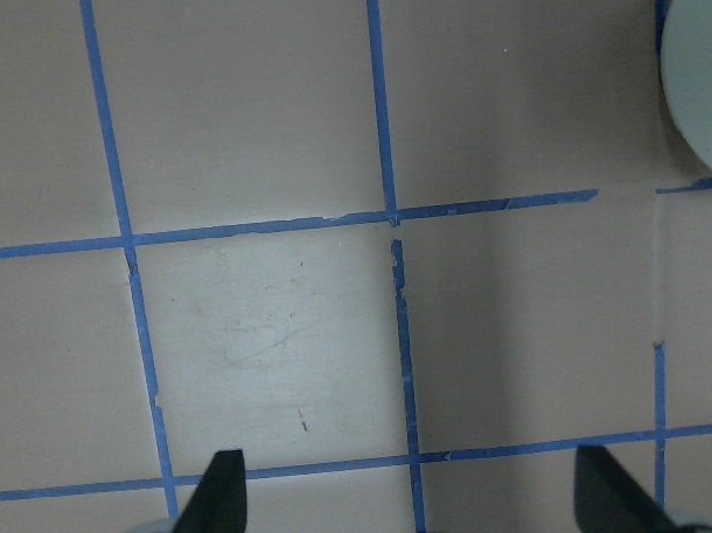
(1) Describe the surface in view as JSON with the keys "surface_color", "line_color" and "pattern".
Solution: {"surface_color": "pale grey", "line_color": "blue", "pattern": "grid"}
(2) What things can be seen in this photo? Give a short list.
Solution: Two dark gripper fingers, blue lines on a pale surface, a pale rounded object
(3) Report the depth value at point <420, 76>. A rough figure will do.
Solution: Approximately 18 inches.
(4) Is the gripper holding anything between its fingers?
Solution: No, nothing.
